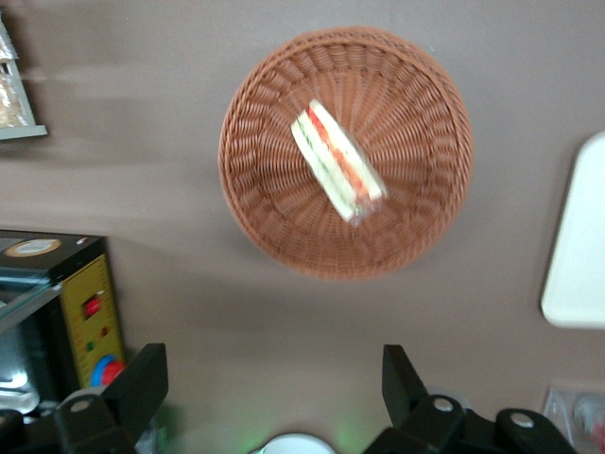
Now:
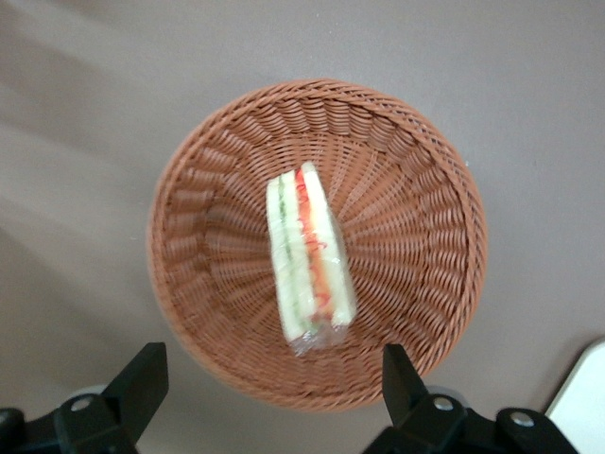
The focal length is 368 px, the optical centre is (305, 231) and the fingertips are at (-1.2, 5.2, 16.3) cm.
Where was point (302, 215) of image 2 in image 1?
[324, 139]
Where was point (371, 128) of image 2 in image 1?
[348, 55]
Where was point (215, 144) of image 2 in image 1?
[244, 116]
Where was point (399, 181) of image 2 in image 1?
[384, 85]
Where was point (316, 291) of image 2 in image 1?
[352, 182]
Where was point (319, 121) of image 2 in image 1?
[308, 68]
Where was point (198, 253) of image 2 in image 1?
[263, 199]
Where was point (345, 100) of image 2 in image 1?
[321, 45]
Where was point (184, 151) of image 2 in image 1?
[227, 129]
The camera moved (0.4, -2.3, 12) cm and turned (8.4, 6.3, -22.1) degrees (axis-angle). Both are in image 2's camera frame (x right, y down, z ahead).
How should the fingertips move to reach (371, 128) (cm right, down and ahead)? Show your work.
In image 1: (348, 55)
Lens distortion: small
Corrected for the turn = (348, 55) rotated by (-8.4, -6.3, 22.1) degrees = (356, 137)
Parallax in x = 356 - 371 = -15 px
Pixels from centre = 356 - 305 = 51 px
Depth = (focal length · move right - pixels from centre · move ahead) / parallax = (368 · 0.4 - 51 · 12) / (-15) = (147.2 - 612) / (-15) = -464.8 / (-15) = 31.0 cm
Right of the camera ≈ 5.7 cm
Down from the camera ≈ -8.8 cm
From the fingertips = (right, down, depth) - fingertips = (5.7, -8.8, 31.0) - (-1.2, 5.2, 16.3) = (6.9, -14.0, 14.7) cm
Between the fingers? no
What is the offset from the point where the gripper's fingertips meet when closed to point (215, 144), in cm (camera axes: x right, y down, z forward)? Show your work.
In image 1: (244, 116)
Lens distortion: small
Corrected for the turn = (244, 116) rotated by (-8.4, -6.3, 22.1) degrees = (243, 149)
Parallax in x = 243 - 215 = 28 px
Pixels from centre = 243 - 305 = -62 px
Depth = (focal length · move right - pixels from centre · move ahead) / parallax = (368 · 0.4 - (-62) · 12) / 28 = (147.2 - (-744)) / 28 = 891.2 / 28 = 31.8 cm
Right of the camera = (x - centre x) · depth / focal length = (215 - 305) · 31.8 / 368 = -7.8 cm
Down from the camera = (y - centre y) · depth / focal length = (144 - 231) · 31.8 / 368 = -7.5 cm
From the fingertips = (right, down, depth) - fingertips = (-7.8, -7.5, 31.8) - (-1.2, 5.2, 16.3) = (-6.6, -12.7, 15.5) cm
Between the fingers? no
